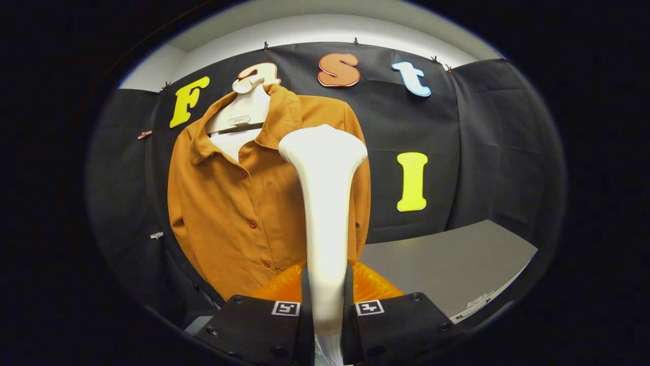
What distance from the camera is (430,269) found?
259mm

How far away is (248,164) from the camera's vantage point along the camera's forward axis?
239 millimetres

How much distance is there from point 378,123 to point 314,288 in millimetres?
706

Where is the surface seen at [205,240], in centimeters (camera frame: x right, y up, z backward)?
(-25.0, -11.7, -25.2)

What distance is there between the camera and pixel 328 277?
105 mm

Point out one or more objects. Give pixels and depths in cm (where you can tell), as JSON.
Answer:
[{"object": "white steamer", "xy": [325, 203], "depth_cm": 11.5}, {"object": "grey table", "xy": [447, 264], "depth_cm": 25.5}, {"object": "rust shirt", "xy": [228, 203], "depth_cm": 25.1}, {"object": "white hanger", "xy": [244, 109]}]

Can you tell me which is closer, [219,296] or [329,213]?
[329,213]

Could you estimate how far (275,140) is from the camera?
228 millimetres

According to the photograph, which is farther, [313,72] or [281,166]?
[313,72]

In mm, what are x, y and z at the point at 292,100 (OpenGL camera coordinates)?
(-61, 170, -236)

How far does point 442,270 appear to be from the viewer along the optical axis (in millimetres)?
243

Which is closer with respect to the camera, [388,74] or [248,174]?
[248,174]

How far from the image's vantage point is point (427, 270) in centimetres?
25.8

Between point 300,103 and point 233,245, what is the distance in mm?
318

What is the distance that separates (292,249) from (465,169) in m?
0.93

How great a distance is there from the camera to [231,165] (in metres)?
0.23

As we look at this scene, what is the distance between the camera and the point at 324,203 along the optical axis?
4.53 inches
